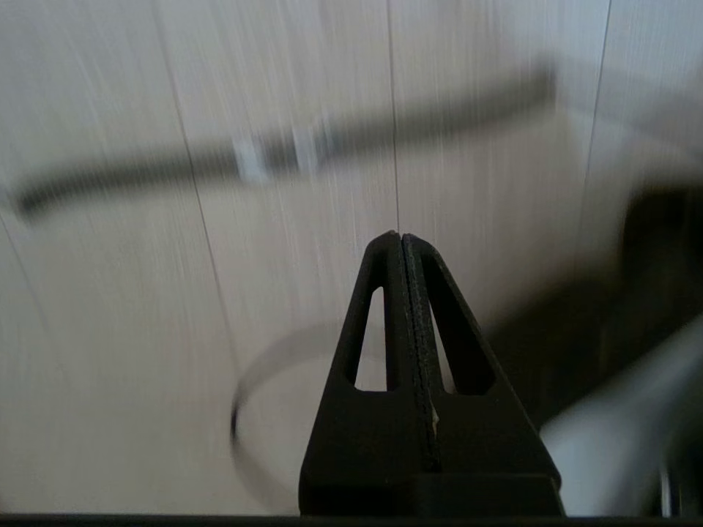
> How far from point (170, 381) is point (12, 29)?
A) 61.0 inches B) 38.5 inches C) 24.4 inches D) 15.4 inches
D
> How far from point (56, 307) is point (310, 146)?
A) 13.4 inches B) 9.4 inches C) 19.1 inches
A
> How far from point (123, 226) is point (174, 94)?
A) 5.9 inches B) 10.7 inches C) 3.2 inches D) 19.4 inches
A
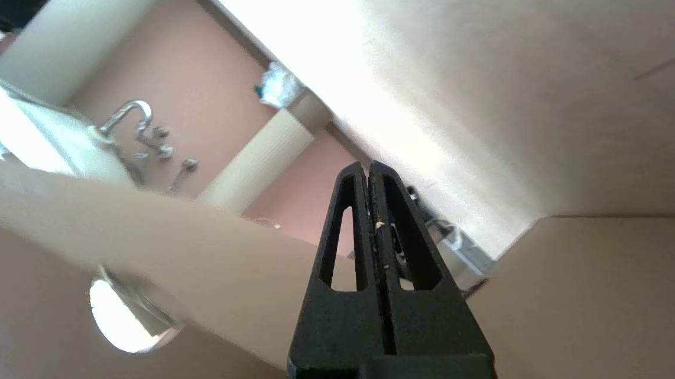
> How far from point (169, 42) is point (303, 111)?
A) 33.1 inches B) 55.5 inches C) 93.1 inches D) 19.7 inches
A
> How far from point (221, 48) is point (199, 59)?
A) 4.3 inches B) 12.9 inches C) 2.5 inches D) 7.5 inches
A
> How far from point (554, 141) is point (81, 14)?
A) 180.0 inches B) 42.9 inches C) 69.2 inches D) 111.6 inches
C
